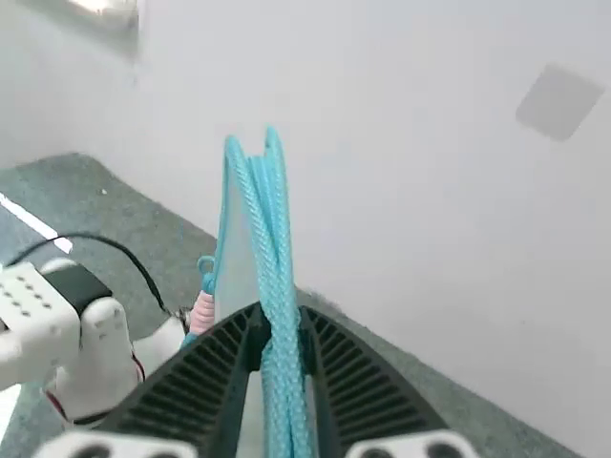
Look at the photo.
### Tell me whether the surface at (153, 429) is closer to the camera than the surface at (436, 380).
Yes.

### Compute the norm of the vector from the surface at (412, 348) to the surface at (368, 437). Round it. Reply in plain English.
About 56cm.

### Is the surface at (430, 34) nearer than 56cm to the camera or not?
Yes.

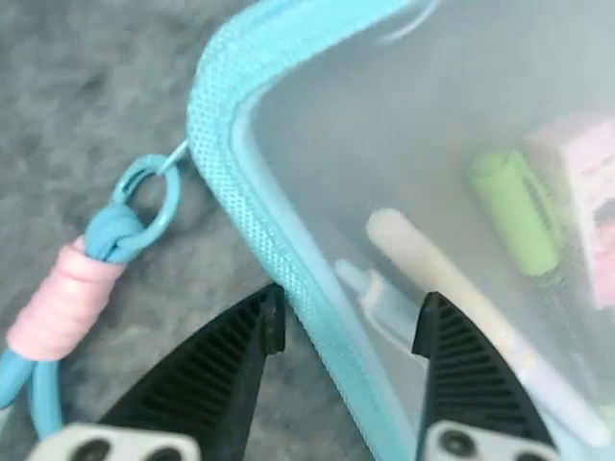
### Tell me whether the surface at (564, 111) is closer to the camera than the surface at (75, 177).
No.

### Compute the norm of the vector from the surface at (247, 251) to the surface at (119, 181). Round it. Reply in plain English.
About 4cm.

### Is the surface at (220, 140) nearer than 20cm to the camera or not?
Yes.

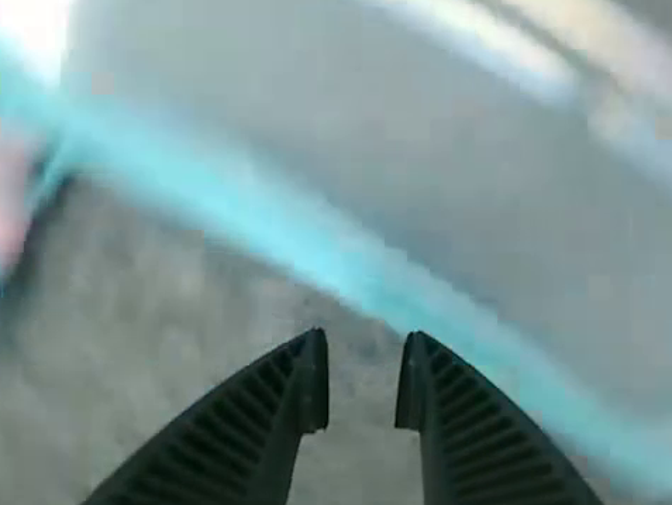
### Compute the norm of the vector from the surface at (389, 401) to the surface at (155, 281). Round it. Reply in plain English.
About 7cm.

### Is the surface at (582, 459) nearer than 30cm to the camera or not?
Yes.

